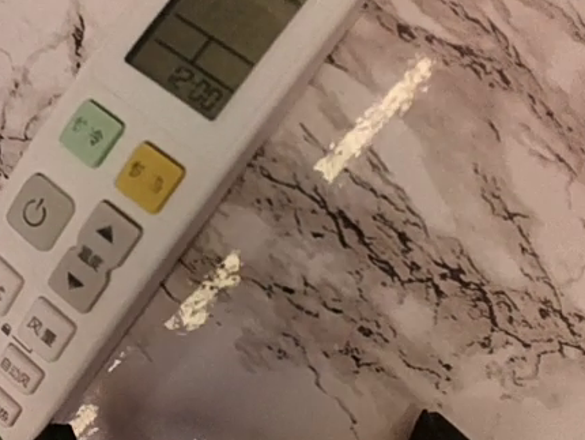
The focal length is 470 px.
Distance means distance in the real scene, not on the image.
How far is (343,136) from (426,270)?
3.4 centimetres

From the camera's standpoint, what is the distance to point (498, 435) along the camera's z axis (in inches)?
4.00

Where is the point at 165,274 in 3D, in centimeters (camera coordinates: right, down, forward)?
(-2.6, 1.1, 9.2)

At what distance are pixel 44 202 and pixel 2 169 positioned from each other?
0.101ft

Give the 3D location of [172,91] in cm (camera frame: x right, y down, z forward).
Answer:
(-2.1, -2.3, 8.0)

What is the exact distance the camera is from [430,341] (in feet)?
0.33

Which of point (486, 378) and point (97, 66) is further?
point (486, 378)

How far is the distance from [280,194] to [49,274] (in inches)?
1.97

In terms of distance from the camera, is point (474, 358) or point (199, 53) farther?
point (474, 358)

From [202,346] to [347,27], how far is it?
0.07m

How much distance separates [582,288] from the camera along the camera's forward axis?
0.332 feet

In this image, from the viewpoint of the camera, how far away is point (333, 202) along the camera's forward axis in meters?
0.10

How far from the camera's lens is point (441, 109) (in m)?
0.10

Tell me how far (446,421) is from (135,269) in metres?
0.07

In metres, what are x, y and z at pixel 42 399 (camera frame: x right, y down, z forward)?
(-0.051, 0.038, 0.083)

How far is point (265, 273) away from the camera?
99 mm

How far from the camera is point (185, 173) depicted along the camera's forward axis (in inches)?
3.15

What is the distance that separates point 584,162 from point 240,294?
0.290 feet

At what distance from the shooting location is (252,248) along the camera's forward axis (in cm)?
9.9

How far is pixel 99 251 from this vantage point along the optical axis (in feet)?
0.26

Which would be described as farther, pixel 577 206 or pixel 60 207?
pixel 577 206
